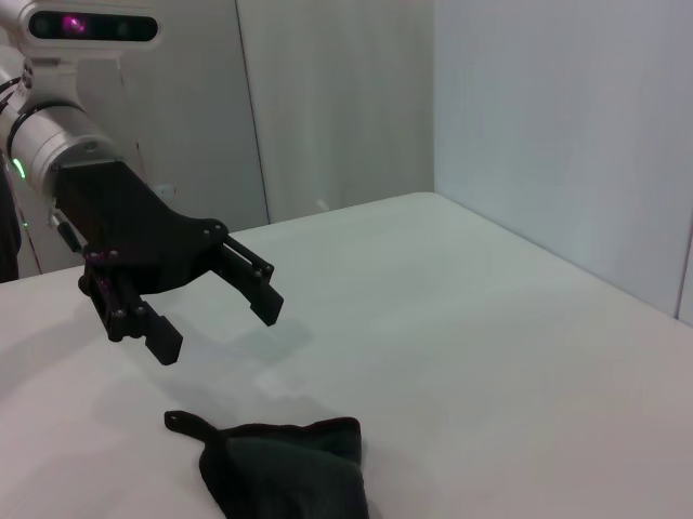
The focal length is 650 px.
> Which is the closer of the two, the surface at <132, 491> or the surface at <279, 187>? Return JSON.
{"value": "surface at <132, 491>"}
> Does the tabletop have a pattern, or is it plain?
Plain and smooth
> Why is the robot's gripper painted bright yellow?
The gripper isn't yellow; it's black.
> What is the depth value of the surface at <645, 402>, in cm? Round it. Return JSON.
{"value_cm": 46}
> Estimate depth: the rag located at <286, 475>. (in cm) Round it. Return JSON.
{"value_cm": 38}
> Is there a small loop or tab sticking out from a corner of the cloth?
Yes, a dark loop or tab sticks out from one corner of the cloth.
